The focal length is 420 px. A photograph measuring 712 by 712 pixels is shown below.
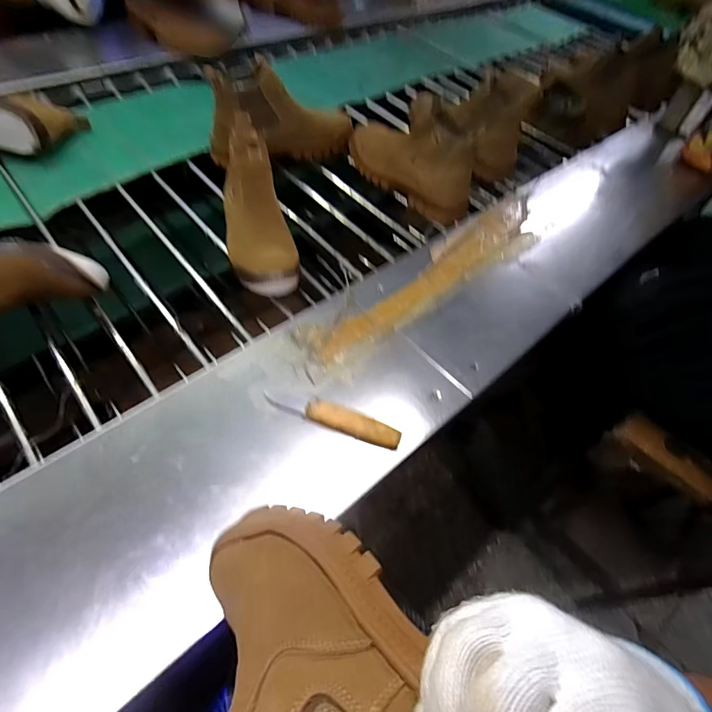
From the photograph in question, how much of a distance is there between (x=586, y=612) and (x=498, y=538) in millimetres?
262

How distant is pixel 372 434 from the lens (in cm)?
46.9

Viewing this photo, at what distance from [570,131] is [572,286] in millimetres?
508

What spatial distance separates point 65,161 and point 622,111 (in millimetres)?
1251

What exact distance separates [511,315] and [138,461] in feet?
1.691

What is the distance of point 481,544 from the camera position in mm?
1153

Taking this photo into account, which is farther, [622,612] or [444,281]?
[622,612]

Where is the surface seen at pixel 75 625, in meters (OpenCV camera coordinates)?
(-0.235, 0.226, 0.354)

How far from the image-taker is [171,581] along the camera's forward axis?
0.384 metres

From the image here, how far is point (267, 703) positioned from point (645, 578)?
1.234 m

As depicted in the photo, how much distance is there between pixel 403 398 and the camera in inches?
20.66

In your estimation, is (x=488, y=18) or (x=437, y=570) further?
(x=488, y=18)

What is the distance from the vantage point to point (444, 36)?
4.490ft

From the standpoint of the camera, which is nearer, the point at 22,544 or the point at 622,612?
the point at 22,544

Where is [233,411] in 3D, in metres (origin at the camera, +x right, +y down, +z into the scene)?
(-0.140, 0.063, 0.482)

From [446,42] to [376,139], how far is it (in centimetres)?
83.1

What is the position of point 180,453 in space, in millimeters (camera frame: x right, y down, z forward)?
(-186, 103, 449)

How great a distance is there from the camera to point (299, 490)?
0.450 metres

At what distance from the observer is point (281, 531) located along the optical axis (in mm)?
308

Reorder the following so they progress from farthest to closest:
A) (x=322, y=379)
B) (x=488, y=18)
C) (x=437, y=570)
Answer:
(x=488, y=18) → (x=437, y=570) → (x=322, y=379)

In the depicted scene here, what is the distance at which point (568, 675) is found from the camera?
0.166 m

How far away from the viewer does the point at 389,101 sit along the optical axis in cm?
106.7

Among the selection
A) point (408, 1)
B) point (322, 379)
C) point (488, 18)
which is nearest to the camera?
point (322, 379)
